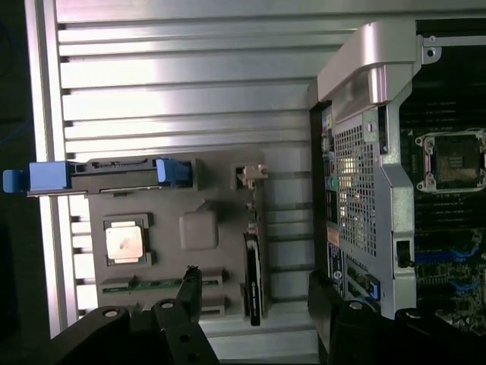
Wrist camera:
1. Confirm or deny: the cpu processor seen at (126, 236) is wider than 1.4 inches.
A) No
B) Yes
B
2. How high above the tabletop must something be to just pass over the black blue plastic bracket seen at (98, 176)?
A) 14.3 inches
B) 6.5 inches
B
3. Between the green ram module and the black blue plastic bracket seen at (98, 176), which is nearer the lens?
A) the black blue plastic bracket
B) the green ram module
A
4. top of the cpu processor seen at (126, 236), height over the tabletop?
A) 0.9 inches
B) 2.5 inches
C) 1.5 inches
A
